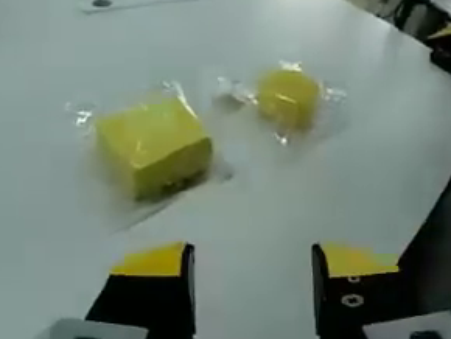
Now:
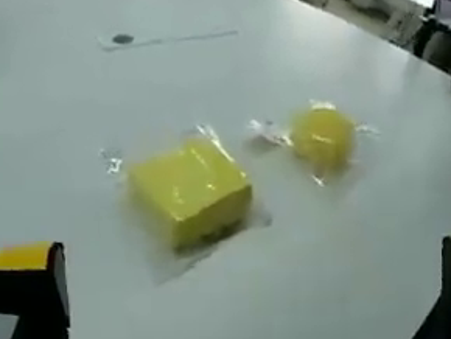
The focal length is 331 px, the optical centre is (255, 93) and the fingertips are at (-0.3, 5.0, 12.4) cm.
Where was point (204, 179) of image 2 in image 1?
[166, 132]
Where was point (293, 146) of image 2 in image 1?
[258, 105]
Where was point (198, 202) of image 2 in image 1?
[158, 153]
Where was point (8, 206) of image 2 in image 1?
out of view
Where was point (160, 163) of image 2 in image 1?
[126, 117]
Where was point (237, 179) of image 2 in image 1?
[196, 132]
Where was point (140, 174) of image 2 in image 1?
[106, 127]
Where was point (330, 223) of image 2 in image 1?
[291, 178]
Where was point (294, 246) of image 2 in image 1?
[253, 199]
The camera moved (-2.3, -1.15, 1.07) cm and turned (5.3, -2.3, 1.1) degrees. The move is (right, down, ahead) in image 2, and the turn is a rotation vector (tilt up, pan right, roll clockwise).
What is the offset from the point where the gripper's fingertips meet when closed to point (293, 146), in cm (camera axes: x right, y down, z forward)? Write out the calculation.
Match in image 1: (258, 105)
Lens distortion: small
Corrected for the turn = (258, 105) rotated by (-5.3, 2.3, -1.1) degrees = (272, 136)
Disparity in x = 272 - 293 = -21 px
Pixels from centre = 272 - 255 = 17 px
Depth = (focal length * move right - pixels from centre * move ahead) / disparity = (331 * (-2.3) - 17 * 1.07) / (-21) = (-761.3 - 18.19) / (-21) = -779.49 / (-21) = 37.1 cm
Right of the camera ~ 4.3 cm
Down from the camera ~ 6.1 cm
From the fingertips = (right, down, depth) - fingertips = (4.3, 6.1, 37.1) - (-0.3, 5.0, 12.4) = (4.6, 1.1, 24.7) cm
Between the fingers? no
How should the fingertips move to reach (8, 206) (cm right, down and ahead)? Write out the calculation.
Match in image 1: out of view, so can't triangulate
Depth ~ 22.1 cm
Right of the camera ~ -22.1 cm
Down from the camera ~ 10.1 cm
From the fingertips = (right, down, depth) - fingertips = (-22.1, 10.1, 22.1) - (-0.3, 5.0, 12.4) = (-21.8, 5.1, 9.7) cm
Between the fingers? no
